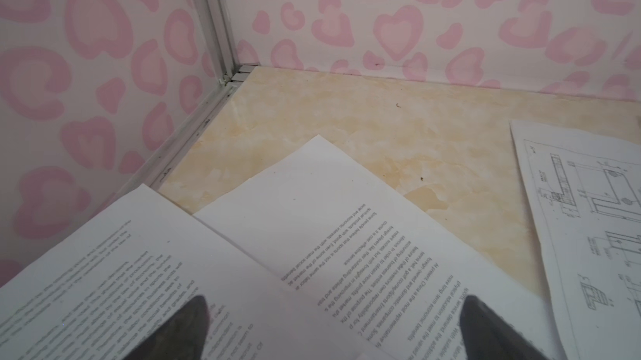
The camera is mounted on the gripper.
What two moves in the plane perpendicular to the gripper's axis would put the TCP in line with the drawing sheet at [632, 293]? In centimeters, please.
right: 22.5 centimeters; down: 8.2 centimeters
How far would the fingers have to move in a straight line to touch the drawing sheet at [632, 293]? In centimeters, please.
around 24.9 centimeters
